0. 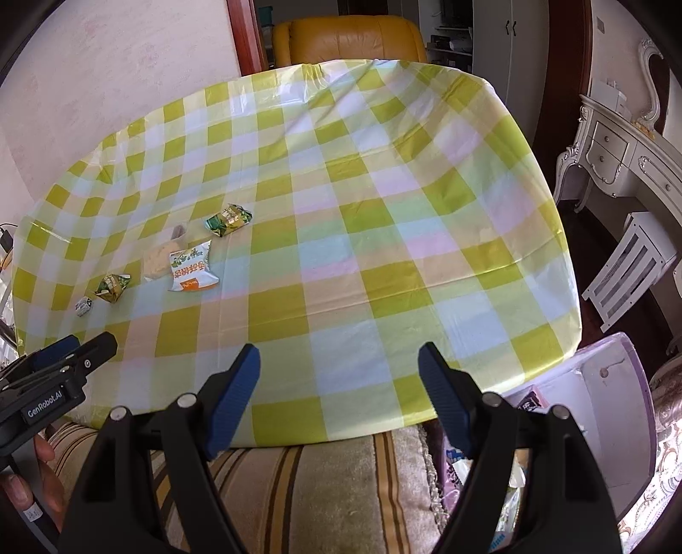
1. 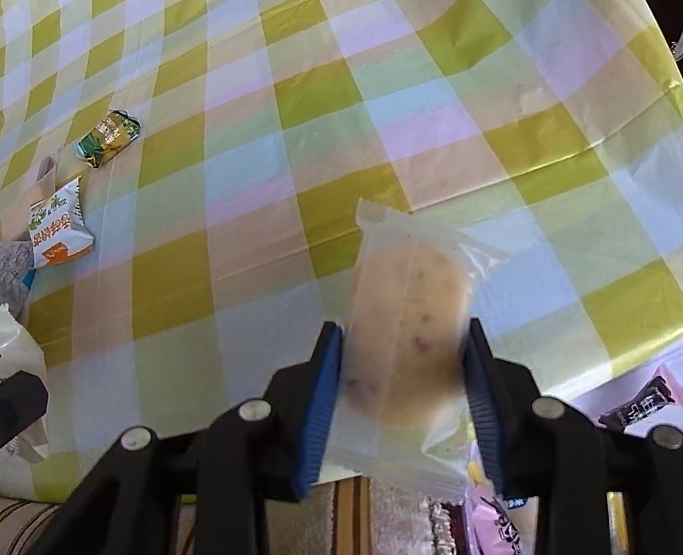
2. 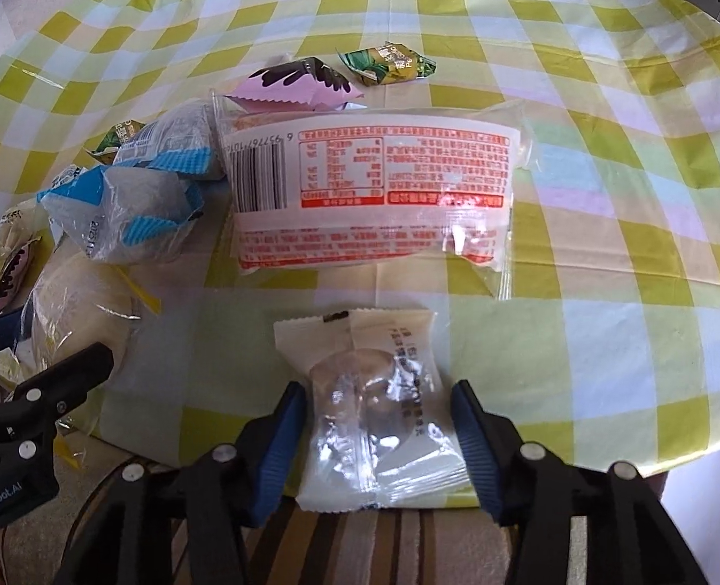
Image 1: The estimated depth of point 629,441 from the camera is 6.6 centimetres.
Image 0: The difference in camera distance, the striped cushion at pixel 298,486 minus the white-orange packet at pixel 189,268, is -12.5 centimetres.
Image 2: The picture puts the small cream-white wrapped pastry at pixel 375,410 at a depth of 10.4 centimetres.
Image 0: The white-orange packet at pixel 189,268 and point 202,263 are 1.5 centimetres apart.
